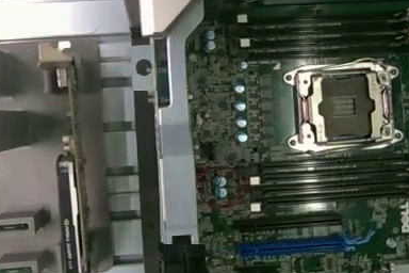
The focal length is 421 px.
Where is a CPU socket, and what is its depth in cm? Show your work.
Position in the image: (344, 102)
Endpoints: (297, 109), (391, 102)
Size in the image = √((391 − 297)² + (109 − 102)²) = 94 px
Real size ≈ 8.3 cm
Distance from the camera = focal length × real size ÷ size in the image = 421 × 8.3 ÷ 94 = 37.2 cm
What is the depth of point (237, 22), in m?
0.357
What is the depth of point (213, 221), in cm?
35.9
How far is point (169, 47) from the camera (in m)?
0.226
